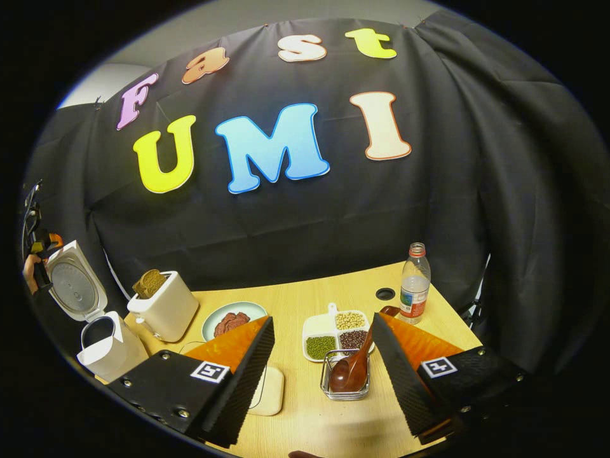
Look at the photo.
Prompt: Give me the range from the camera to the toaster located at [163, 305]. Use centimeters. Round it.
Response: It's 42 cm away.

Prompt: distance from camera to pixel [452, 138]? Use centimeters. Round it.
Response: Estimated at 52 cm.

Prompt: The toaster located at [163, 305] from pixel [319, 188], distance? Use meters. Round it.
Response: Somewhere around 0.63 m.

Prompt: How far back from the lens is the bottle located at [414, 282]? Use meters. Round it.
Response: It's 0.33 m away.

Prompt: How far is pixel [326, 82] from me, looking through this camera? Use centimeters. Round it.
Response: Somewhere near 55 cm.

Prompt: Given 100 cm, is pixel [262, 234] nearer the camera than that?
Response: yes

